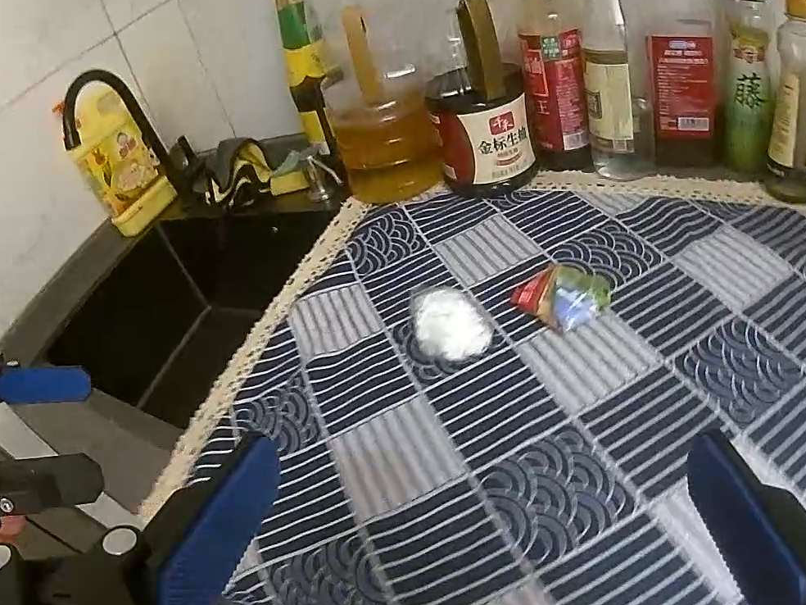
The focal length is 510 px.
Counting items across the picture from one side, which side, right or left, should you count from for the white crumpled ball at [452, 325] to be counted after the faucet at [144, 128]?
left

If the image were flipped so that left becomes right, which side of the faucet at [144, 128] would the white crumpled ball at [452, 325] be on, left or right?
left

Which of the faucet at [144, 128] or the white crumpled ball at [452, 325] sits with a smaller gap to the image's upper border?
the faucet

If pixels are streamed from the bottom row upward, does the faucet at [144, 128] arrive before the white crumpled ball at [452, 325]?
no

